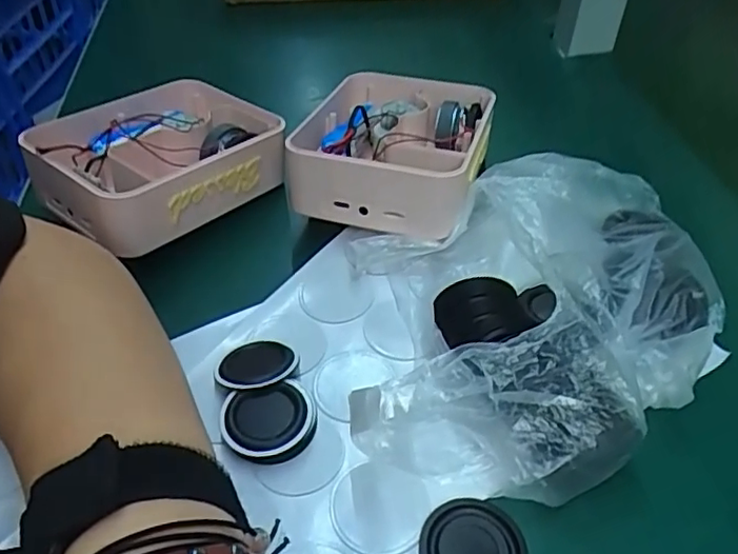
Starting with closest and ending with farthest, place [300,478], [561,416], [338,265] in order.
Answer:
[561,416], [300,478], [338,265]

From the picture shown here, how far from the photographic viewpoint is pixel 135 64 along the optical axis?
0.829 metres

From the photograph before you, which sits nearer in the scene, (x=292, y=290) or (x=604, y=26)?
(x=292, y=290)

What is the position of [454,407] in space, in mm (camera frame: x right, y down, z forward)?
(30, 46, 223)

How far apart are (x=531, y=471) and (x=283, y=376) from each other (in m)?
0.112

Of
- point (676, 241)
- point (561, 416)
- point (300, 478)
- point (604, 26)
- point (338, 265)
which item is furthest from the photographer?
point (604, 26)

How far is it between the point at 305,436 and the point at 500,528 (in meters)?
0.084

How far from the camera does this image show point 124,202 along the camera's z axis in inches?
11.94

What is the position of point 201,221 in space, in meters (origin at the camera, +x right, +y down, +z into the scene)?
(-0.094, -0.031, 0.350)

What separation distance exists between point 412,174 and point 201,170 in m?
0.110

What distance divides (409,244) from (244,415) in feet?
0.395

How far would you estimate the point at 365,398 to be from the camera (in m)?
0.227

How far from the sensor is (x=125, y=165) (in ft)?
1.100

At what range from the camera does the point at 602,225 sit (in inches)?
13.37

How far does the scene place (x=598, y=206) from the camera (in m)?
0.342

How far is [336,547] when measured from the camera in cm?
23.8

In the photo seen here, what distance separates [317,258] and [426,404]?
13.8cm

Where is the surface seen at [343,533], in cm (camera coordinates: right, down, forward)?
(-1.0, 9.8, 24.2)

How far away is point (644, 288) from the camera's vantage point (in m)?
0.283

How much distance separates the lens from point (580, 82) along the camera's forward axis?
539mm

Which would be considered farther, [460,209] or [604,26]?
[604,26]

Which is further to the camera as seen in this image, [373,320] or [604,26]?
[604,26]

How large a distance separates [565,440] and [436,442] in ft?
0.176
